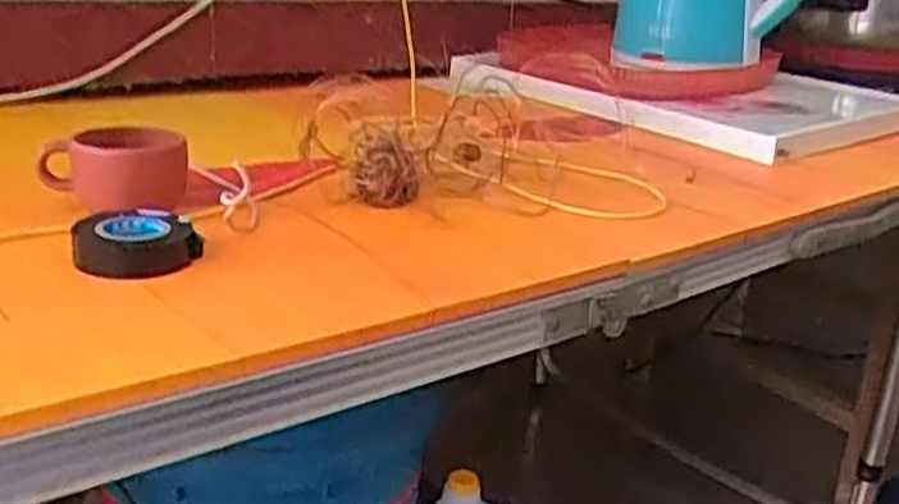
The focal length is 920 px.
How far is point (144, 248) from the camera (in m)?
0.471
